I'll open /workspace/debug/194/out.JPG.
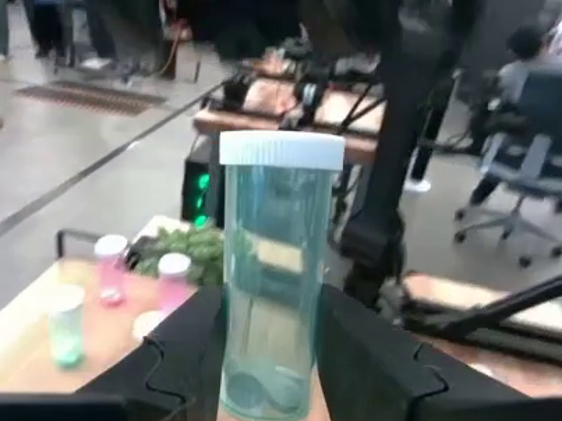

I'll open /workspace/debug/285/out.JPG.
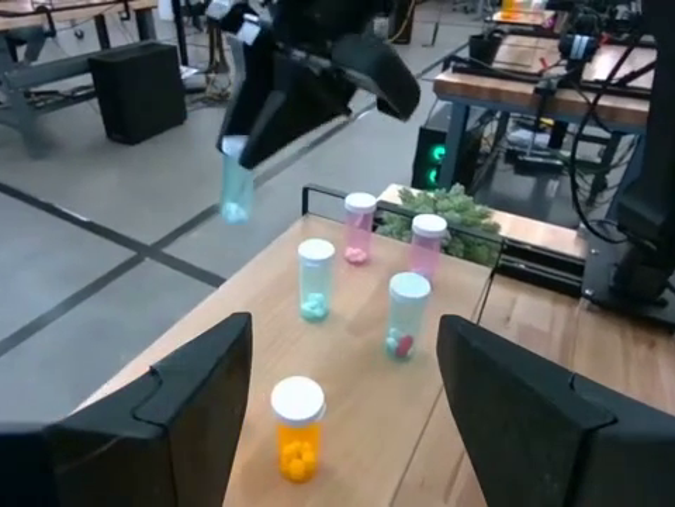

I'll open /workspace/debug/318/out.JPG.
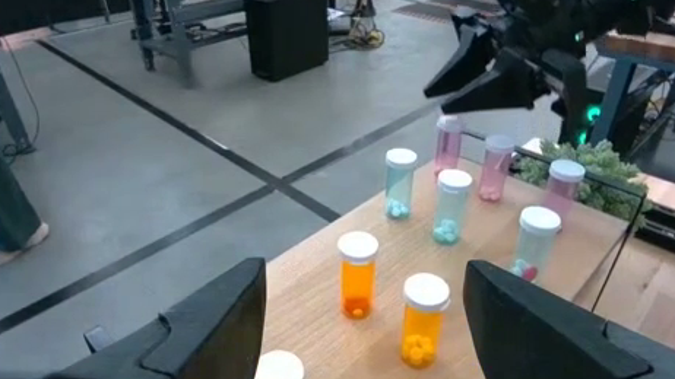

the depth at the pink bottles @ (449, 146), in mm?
478 millimetres from the camera.
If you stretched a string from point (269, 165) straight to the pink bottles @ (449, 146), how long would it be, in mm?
Somewhere around 2013 millimetres.
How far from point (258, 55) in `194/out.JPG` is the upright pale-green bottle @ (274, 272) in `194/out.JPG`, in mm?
My estimate is 137 millimetres.
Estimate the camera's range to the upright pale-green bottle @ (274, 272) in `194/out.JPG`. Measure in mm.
Approximately 99 millimetres.
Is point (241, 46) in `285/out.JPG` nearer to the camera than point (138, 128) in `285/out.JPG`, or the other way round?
It's point (241, 46) in `285/out.JPG`.
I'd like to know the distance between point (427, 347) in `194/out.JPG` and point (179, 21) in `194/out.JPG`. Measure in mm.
173 millimetres or so.
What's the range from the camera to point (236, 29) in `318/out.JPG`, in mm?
Around 3580 millimetres.
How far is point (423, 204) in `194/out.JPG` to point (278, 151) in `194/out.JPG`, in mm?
3491 millimetres
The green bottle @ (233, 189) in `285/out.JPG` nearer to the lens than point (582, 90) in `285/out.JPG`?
Yes
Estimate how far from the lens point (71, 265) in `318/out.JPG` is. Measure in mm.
I'd estimate 1815 millimetres.
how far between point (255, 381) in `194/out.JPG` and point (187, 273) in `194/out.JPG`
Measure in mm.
312 millimetres or so.
